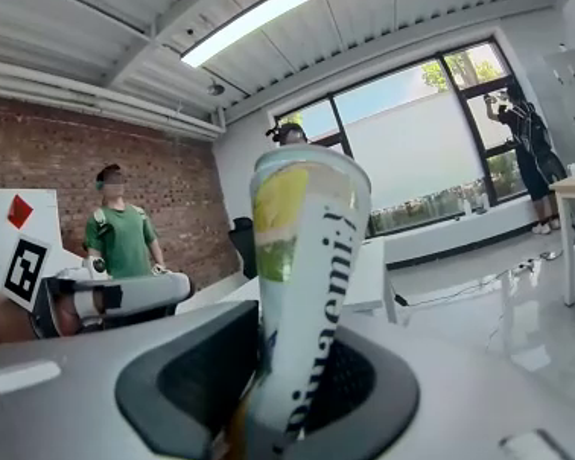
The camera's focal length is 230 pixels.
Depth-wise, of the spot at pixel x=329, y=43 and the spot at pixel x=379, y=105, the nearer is the spot at pixel x=329, y=43.
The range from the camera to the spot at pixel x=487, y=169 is 232 centimeters.
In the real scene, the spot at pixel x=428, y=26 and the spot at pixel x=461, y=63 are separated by 72 centimeters, point to point.
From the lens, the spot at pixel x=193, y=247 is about 284 centimeters away.
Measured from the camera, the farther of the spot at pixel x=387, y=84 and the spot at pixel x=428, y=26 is the spot at pixel x=387, y=84.
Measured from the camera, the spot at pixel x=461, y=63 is 216 centimeters away.
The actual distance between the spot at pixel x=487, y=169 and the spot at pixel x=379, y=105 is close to 165 centimeters.
